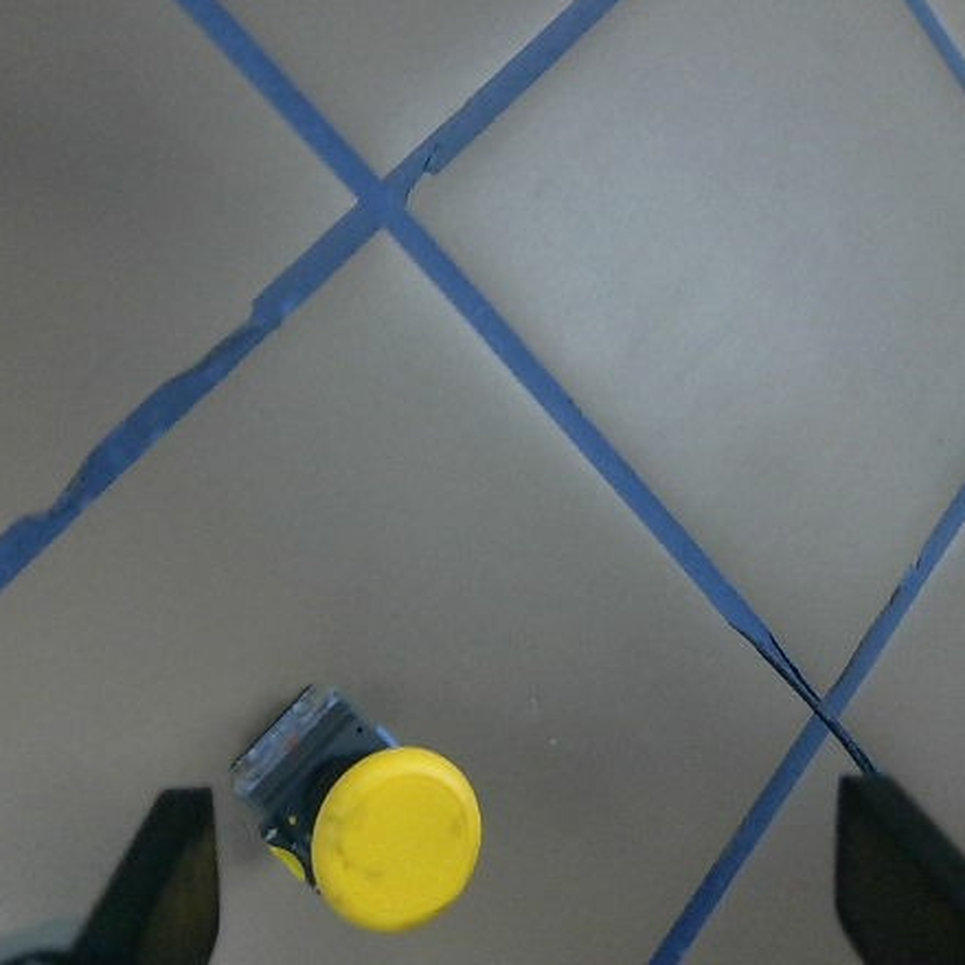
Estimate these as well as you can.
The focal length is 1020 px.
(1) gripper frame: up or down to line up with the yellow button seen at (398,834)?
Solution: down
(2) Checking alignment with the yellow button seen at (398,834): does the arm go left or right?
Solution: left
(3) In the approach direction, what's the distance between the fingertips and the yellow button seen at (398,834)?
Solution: 5.6 centimetres
